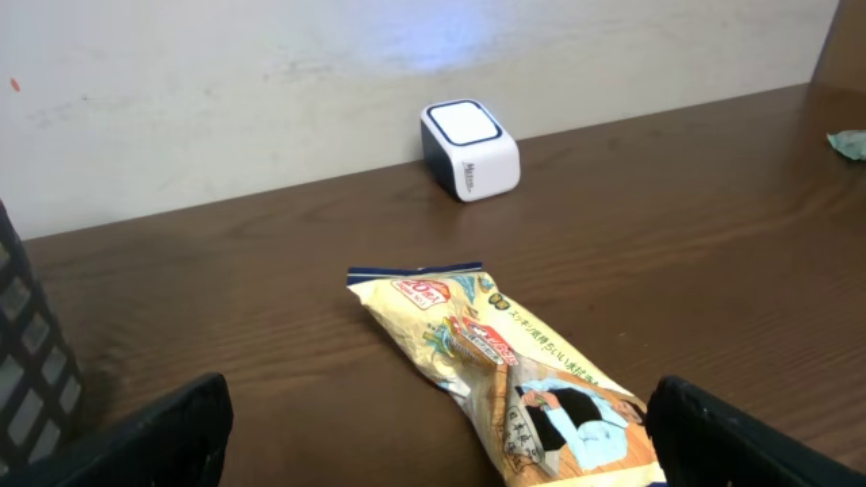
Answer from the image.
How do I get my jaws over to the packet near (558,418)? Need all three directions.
2 in right; 4 in down; 3 in forward
